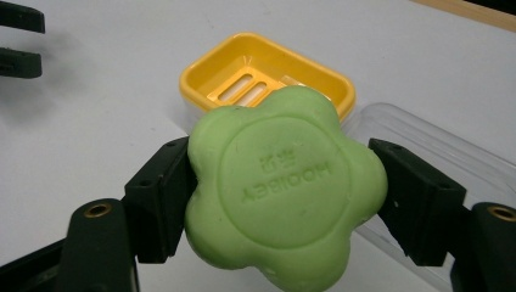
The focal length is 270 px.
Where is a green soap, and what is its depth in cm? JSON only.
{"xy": [292, 185], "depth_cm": 6.9}
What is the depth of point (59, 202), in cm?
20.3
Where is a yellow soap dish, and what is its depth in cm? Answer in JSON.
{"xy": [247, 67], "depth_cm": 26.1}
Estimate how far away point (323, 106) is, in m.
0.075
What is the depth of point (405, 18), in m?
0.312
